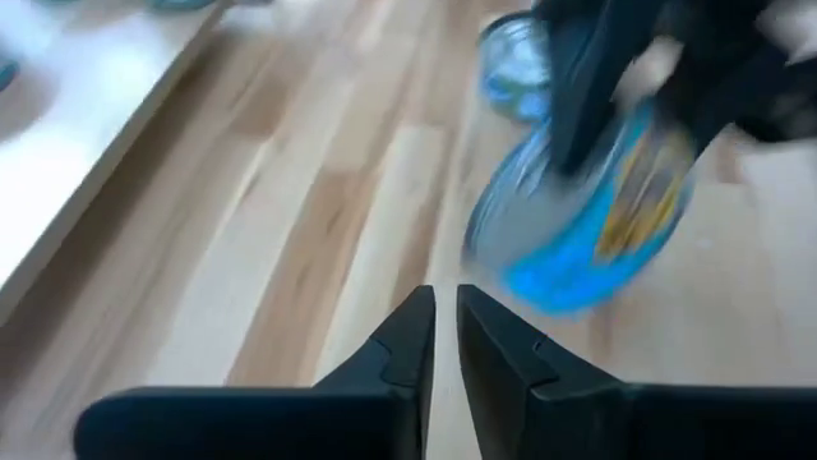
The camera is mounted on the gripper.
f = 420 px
The TCP must translate sideways to align with the silver-lidded tin located at (515, 63), by 5.9 cm right.
With respect to the fingers, the teal tin located at (540, 217) is located on the right.
The along-axis distance from the fingertips to the teal tin located at (540, 217) works out to 4.3 cm.
Measured in the wrist cam image, the teal tin located at (540, 217)'s vertical distance from the end effector's aim line is 1.1 cm up.
Seen from the wrist camera, the silver-lidded tin located at (515, 63) sits off the gripper axis vertically, at 6.9 cm up.
Projected onto the approach axis, the distance from the fingertips to the silver-lidded tin located at (515, 63) comes to 20.3 cm.
